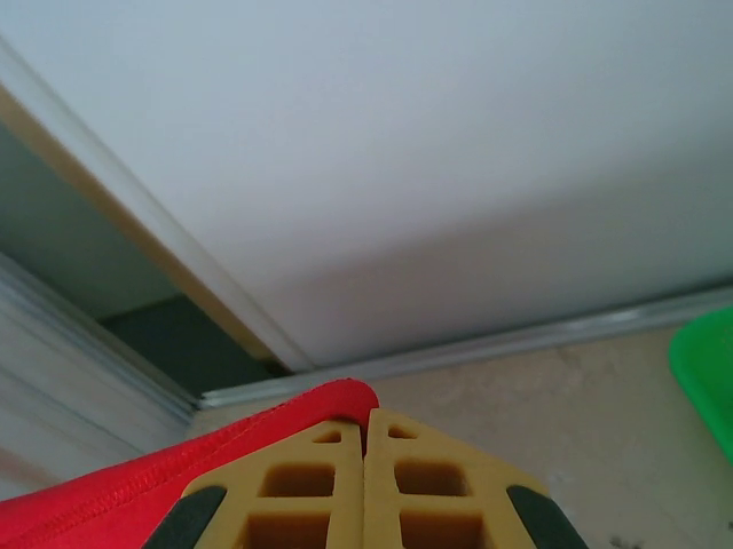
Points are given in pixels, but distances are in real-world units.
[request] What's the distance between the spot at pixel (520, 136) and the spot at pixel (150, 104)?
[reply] ~49.1 centimetres
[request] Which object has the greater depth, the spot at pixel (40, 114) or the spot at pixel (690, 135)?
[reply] the spot at pixel (40, 114)
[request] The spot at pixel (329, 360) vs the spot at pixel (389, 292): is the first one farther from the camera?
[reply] yep
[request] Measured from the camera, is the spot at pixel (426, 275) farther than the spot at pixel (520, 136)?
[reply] yep
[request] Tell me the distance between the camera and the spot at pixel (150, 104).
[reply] ~60.7 centimetres
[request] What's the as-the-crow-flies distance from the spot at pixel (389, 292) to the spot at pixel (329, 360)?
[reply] ~26.9 centimetres
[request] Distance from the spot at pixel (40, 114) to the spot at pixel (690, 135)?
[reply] ~85.4 centimetres
